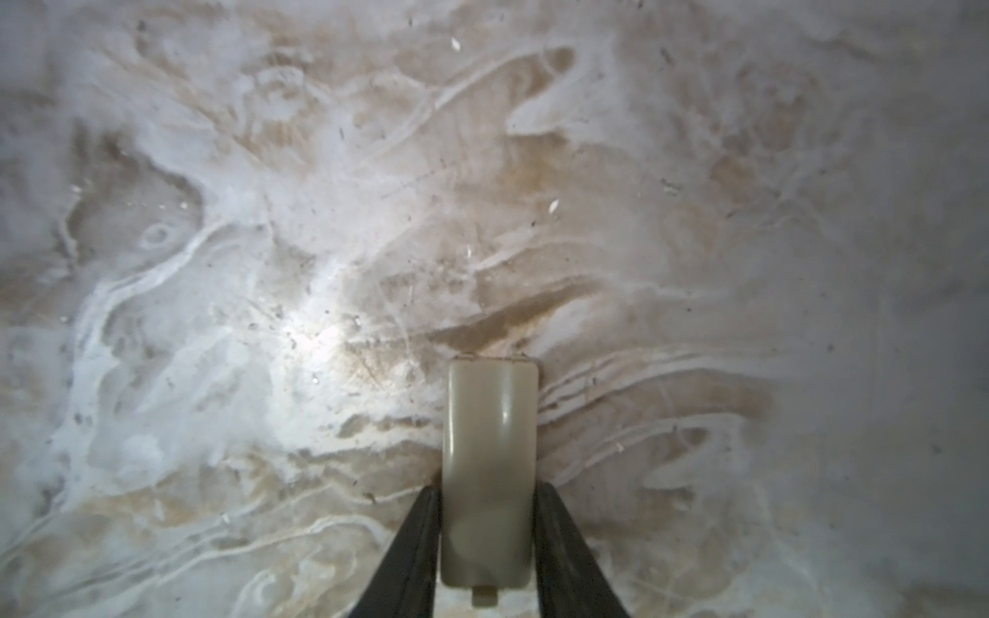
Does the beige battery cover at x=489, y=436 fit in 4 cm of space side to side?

Yes

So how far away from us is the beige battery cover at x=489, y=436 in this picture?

The distance from the camera to the beige battery cover at x=489, y=436 is 8.7 cm.

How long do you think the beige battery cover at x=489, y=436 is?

Measured end to end, the beige battery cover at x=489, y=436 is approximately 5.5 cm.

